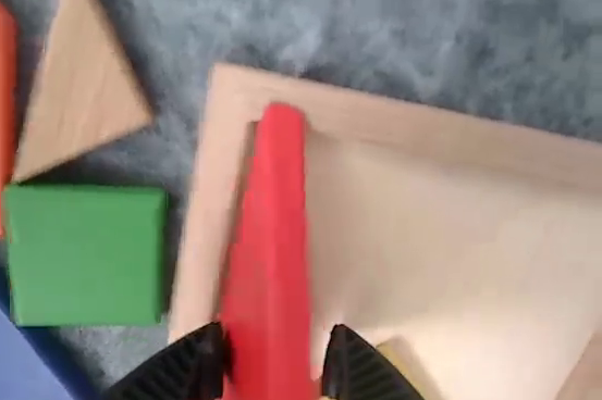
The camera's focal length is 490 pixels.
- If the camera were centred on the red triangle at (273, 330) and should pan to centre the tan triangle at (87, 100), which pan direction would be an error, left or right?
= right
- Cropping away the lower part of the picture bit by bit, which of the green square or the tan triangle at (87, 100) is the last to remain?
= the tan triangle
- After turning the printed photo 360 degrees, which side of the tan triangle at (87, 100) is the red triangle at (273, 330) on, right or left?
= right
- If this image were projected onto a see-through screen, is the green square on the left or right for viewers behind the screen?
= right
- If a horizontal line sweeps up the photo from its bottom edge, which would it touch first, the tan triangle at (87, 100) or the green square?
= the green square
